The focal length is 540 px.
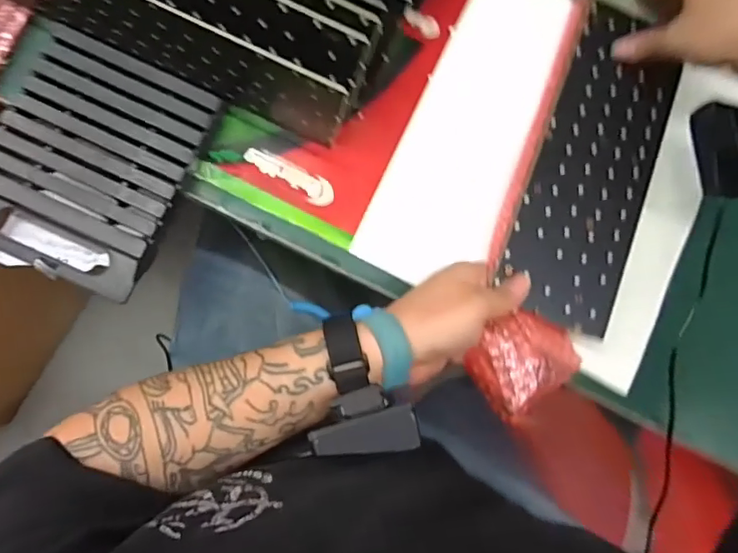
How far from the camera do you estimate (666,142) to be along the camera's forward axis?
47.2 cm

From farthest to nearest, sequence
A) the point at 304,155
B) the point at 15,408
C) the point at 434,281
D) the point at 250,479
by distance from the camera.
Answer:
the point at 15,408 > the point at 304,155 > the point at 434,281 > the point at 250,479

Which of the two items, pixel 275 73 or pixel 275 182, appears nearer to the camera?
pixel 275 73

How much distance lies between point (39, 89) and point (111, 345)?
59.3cm

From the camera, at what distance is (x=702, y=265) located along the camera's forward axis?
1.423 feet

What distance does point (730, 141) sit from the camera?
0.402m

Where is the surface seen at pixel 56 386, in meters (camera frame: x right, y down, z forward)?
(-0.542, 0.190, 0.902)

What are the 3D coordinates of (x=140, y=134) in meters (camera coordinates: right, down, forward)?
(-0.172, -0.107, 0.395)

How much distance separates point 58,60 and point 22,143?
0.069 m

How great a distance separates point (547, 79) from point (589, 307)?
194 mm

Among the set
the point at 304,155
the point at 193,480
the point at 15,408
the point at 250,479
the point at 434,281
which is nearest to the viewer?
the point at 250,479

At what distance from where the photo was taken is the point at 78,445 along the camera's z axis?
0.325 meters

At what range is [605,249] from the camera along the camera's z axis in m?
0.438

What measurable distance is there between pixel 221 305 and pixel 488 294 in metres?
0.290

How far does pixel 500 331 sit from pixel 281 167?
212 millimetres

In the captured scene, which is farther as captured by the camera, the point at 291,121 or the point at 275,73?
the point at 291,121

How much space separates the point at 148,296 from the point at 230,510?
683 millimetres

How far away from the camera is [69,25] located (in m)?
0.387

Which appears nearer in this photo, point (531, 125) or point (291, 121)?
point (291, 121)

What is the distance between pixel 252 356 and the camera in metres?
0.368

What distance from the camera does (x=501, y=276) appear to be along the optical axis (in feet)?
1.371

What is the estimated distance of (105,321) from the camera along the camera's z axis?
35.01 inches

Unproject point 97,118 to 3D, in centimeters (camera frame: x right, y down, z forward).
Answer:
(-20.4, -11.9, 39.3)
